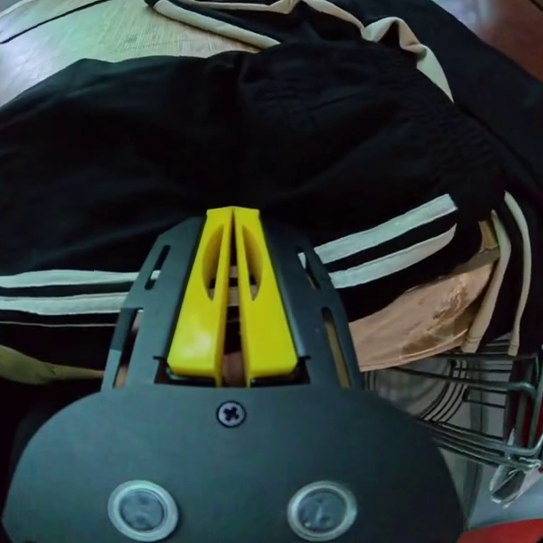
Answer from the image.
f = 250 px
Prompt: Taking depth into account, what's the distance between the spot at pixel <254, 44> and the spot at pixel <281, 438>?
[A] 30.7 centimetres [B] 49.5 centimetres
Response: B

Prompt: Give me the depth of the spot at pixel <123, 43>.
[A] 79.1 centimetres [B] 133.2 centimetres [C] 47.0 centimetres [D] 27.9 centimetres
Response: D

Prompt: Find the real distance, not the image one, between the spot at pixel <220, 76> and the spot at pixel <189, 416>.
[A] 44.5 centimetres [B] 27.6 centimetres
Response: B

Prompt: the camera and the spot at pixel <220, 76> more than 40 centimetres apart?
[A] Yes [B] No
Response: B

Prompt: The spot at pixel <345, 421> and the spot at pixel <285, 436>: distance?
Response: 1.4 centimetres

